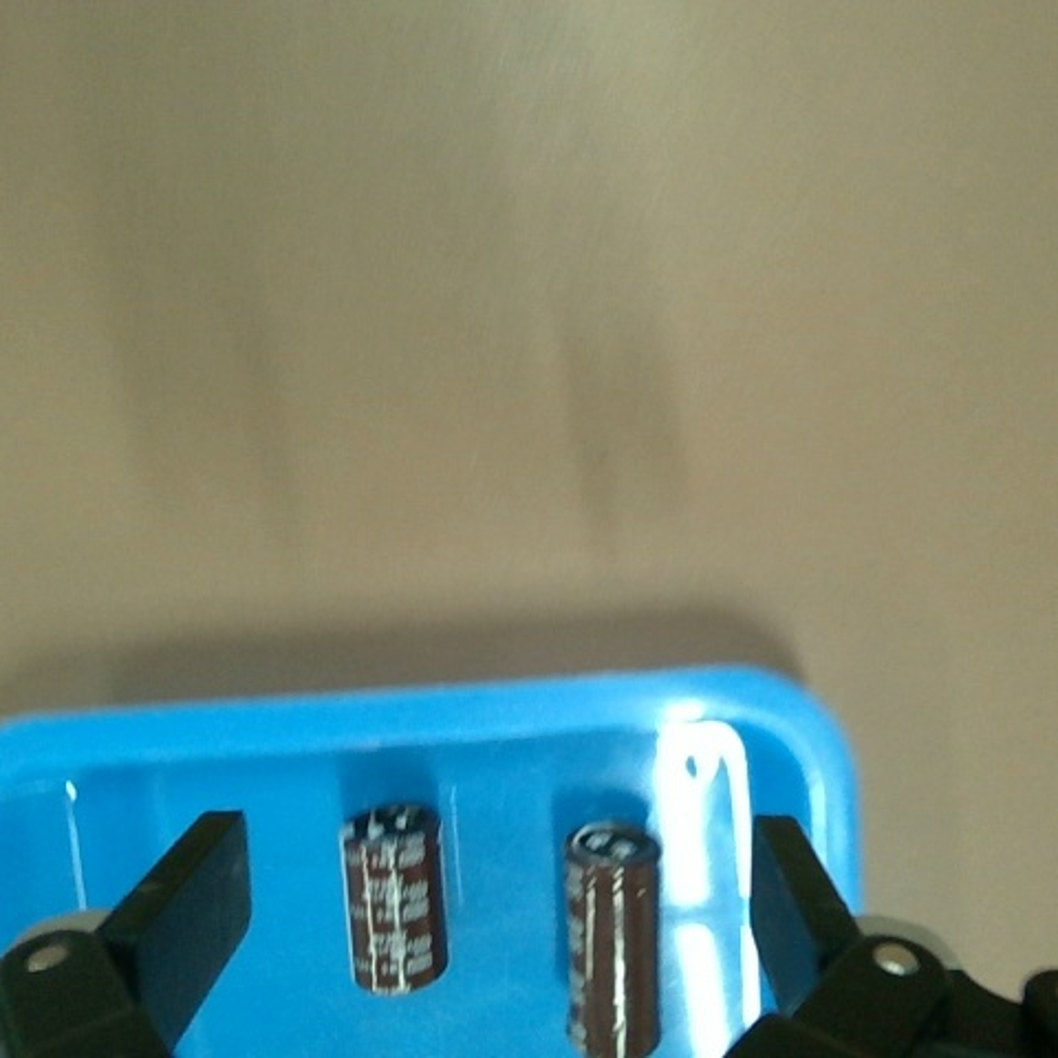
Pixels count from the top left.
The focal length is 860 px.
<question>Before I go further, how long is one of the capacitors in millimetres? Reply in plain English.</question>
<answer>Around 52mm, longest side.</answer>
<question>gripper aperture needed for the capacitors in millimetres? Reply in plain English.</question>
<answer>About 28mm across.</answer>
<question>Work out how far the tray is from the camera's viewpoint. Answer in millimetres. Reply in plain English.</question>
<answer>Around 233mm.</answer>
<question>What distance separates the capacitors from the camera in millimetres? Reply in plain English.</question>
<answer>238mm or so.</answer>
